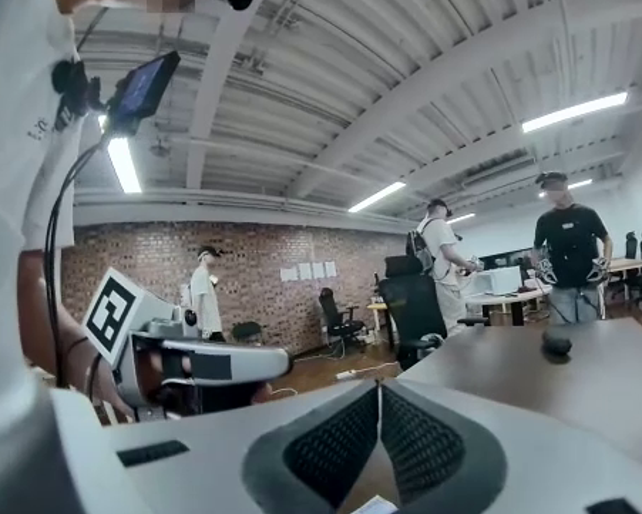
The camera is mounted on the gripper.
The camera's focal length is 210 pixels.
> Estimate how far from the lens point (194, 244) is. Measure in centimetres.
321.9
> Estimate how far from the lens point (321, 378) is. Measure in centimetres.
258.2
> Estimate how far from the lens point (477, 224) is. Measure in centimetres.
459.7
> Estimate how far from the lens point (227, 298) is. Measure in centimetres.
330.2
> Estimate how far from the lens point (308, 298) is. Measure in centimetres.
399.5
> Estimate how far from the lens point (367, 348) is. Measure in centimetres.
338.3
